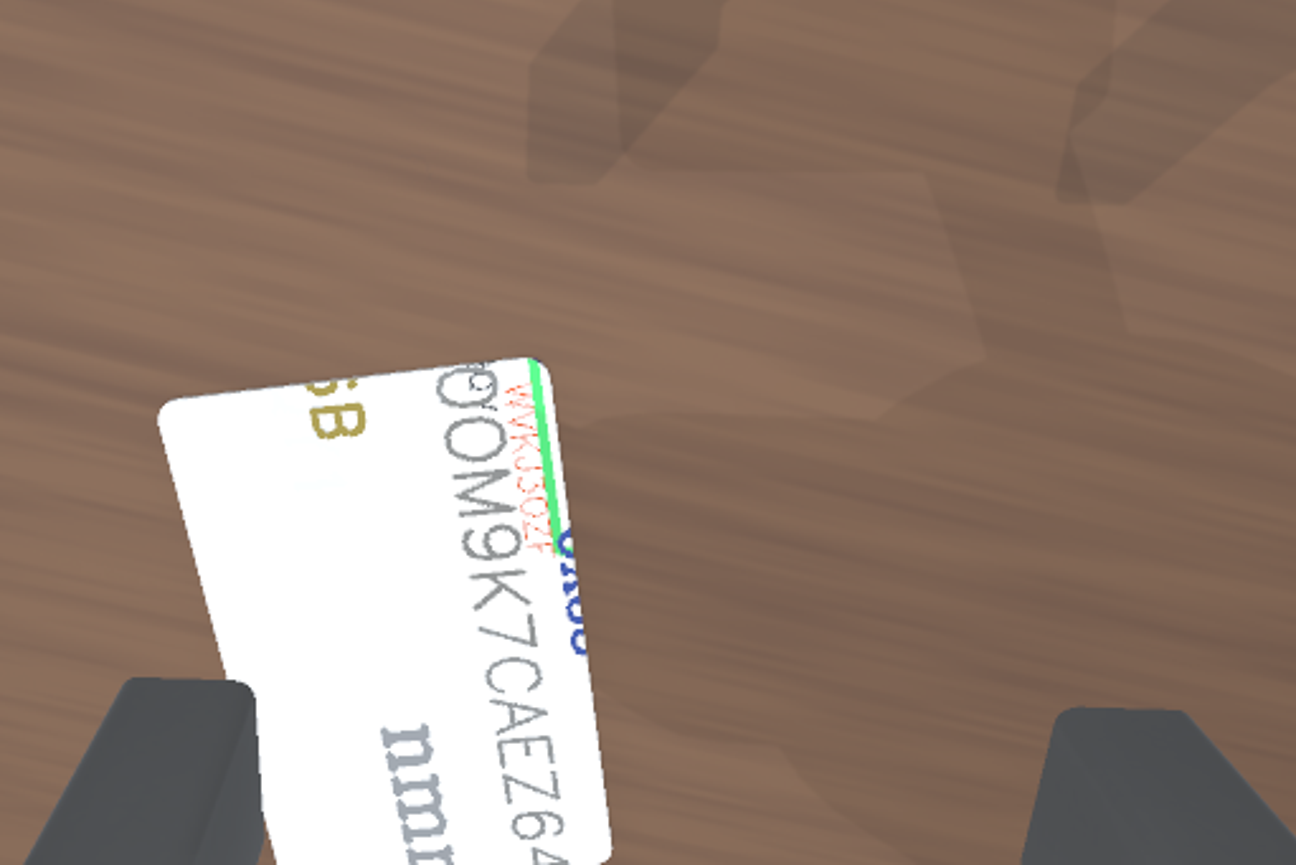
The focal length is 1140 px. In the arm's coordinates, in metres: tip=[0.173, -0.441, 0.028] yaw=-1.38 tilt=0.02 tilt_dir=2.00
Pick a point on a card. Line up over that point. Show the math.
Card: pixel (399, 612)
Spot straight below the gripper: (599, 378)
Offset right in the picture ≈ -0.027 m
Offset up in the picture ≈ -0.036 m
Picture right, in the arm's axes = (cos(yaw), sin(yaw)) = (cos(-1.38), sin(-1.38)) = (0.190, -0.982)
Picture up, in the arm's axes = (-sin(yaw), cos(yaw)) = (0.982, 0.190)
Move = offset right · picture right + offset up · picture up = -0.027 · (0.190, -0.982) + (-0.036) · (0.982, 0.190) = (-0.040, 0.020) m
Goal = tip + move = (0.173, -0.441) + (-0.040, 0.020) = (0.133, -0.421) m
Distance to move = √((-0.040)² + 0.020²) = 0.045 m
Lined up before the move (within 0.02 m)? 0.045 ≥ 0.02, so no
